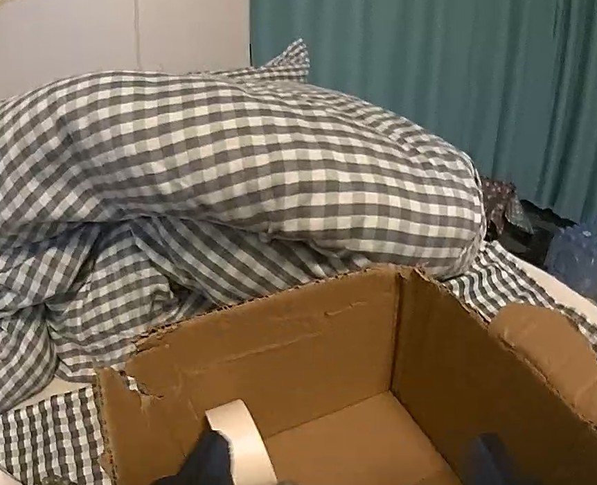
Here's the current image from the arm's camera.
The camera's distance to the spot at pixel column 247, row 364 comes out to thirty-two centimetres.
From where the picture was taken, the spot at pixel column 138, row 196 is about thirty-four centimetres away.
Between the spot at pixel column 375, row 413 and the spot at pixel column 418, row 20, the lens is nearest to the spot at pixel column 375, row 413.
Relative to the camera, the spot at pixel column 290, row 282 sits at a depth of thirty-seven centimetres.
